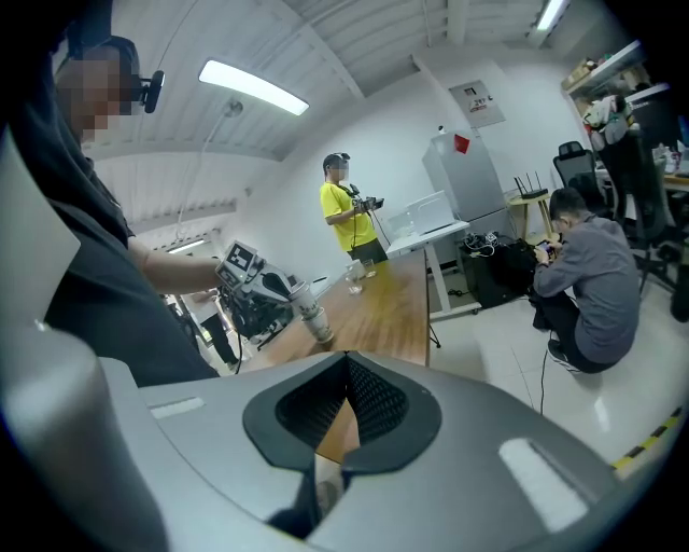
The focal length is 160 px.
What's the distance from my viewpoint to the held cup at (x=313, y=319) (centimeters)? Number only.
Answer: 43
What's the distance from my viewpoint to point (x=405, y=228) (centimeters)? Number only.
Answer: 154
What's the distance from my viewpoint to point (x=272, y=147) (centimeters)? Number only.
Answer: 224
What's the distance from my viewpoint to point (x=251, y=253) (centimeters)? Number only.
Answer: 35
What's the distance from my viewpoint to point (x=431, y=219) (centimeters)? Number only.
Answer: 111
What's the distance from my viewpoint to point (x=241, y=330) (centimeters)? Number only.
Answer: 193
